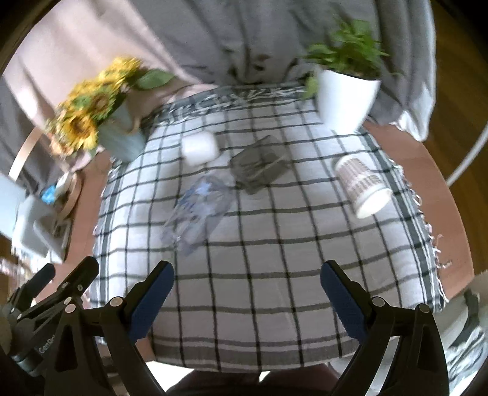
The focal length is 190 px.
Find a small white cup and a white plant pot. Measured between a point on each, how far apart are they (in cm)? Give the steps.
Small white cup: pixel (198, 148), depth ~ 33.5 cm
White plant pot: pixel (344, 100), depth ~ 28.6 cm
Difference across the image ~ 29.9 cm
Depth difference = 33.5 - 28.6 = 4.9 cm
Total distance = sqrt(difference across the image**2 + depth difference**2) = sqrt(29.9**2 + 4.9**2) = 30.3 cm
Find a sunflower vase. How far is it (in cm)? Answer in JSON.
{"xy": [119, 130], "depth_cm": 34.2}
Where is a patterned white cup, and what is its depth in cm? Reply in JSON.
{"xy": [362, 185], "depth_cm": 24.0}
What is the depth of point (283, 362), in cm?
19.9
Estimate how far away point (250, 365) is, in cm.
20.4
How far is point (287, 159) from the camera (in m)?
0.354
